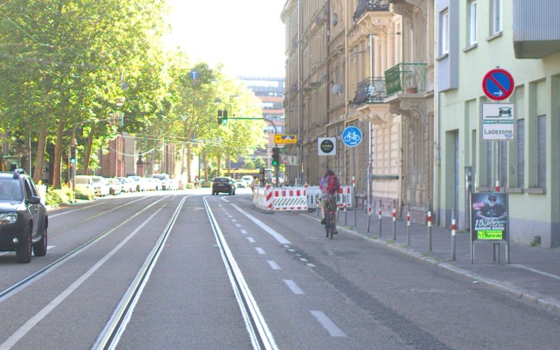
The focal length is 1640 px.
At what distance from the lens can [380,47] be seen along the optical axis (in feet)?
234

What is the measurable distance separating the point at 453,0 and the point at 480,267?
20.9 m

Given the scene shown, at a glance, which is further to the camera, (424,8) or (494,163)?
(424,8)

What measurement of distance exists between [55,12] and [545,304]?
58.5 m

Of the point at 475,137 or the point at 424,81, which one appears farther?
the point at 424,81

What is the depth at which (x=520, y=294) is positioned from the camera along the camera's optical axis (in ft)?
75.2

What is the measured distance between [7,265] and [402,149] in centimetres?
3716

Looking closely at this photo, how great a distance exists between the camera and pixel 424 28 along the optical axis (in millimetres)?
57268

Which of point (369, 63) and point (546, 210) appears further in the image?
point (369, 63)

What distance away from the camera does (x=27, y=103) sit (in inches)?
2959

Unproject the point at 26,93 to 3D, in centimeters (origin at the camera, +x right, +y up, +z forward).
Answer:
(-1185, 381, 7655)

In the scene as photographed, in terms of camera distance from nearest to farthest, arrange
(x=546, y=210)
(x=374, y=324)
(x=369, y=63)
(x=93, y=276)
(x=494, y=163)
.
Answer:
(x=374, y=324) < (x=93, y=276) < (x=546, y=210) < (x=494, y=163) < (x=369, y=63)

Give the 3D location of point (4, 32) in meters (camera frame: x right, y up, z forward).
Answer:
(-13.39, 6.91, 79.46)

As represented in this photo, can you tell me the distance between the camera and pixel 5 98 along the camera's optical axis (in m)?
78.5

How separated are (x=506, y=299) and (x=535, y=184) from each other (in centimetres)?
1671

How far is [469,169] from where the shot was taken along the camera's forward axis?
48.3 m

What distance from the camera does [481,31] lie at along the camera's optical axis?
44.9m

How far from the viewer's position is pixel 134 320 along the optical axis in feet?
57.6

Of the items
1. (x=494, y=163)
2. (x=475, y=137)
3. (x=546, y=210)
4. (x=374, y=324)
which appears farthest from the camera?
(x=475, y=137)

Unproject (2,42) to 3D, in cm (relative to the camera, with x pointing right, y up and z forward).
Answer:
(-1347, 640, 7943)

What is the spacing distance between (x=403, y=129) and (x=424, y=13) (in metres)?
7.99

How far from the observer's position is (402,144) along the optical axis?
205 feet

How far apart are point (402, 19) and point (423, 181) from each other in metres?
7.39
